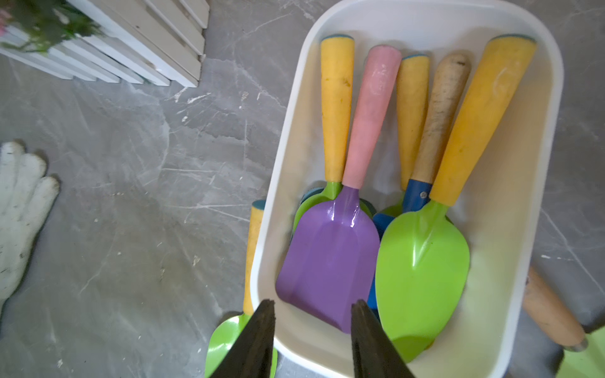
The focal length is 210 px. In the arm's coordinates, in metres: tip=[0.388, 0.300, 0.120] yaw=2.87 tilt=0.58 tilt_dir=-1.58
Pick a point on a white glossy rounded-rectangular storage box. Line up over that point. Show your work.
White glossy rounded-rectangular storage box: at (494, 213)
Spot straight below the gripper: (323, 265)
Error right in the picture ≈ 0.118 m
Error up in the picture ≈ 0.041 m
Picture right, in the arm's axes = (cos(yaw), sin(yaw)) = (cos(2.87), sin(2.87)) = (-0.963, 0.268)
Picture up, in the arm's axes = (-sin(yaw), cos(yaw)) = (-0.268, -0.963)
Move = error right × picture right + error up × picture up = 0.118 × (-0.963, 0.268) + 0.041 × (-0.268, -0.963) = (-0.125, -0.008) m
New position = tip + move = (0.388, 0.300) + (-0.125, -0.008) = (0.263, 0.292) m
Length of the move = √((-0.125)² + (-0.008)²) = 0.125 m
Lined up already (within 0.02 m)? 0.125 ≥ 0.02, so no
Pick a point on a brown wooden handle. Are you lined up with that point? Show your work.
Brown wooden handle: at (545, 307)
Spot straight below the gripper: (323, 265)
Error right in the picture ≈ 0.158 m
Error up in the picture ≈ -0.022 m
Picture right, in the arm's axes = (cos(yaw), sin(yaw)) = (cos(2.87), sin(2.87)) = (-0.963, 0.268)
Picture up, in the arm's axes = (-sin(yaw), cos(yaw)) = (-0.268, -0.963)
Move = error right × picture right + error up × picture up = 0.158 × (-0.963, 0.268) + (-0.022) × (-0.268, -0.963) = (-0.146, 0.064) m
New position = tip + move = (0.388, 0.300) + (-0.146, 0.064) = (0.242, 0.364) m
Length of the move = √((-0.146)² + 0.064²) = 0.159 m
Lined up (within 0.02 m)? 0.159 ≥ 0.02, so no
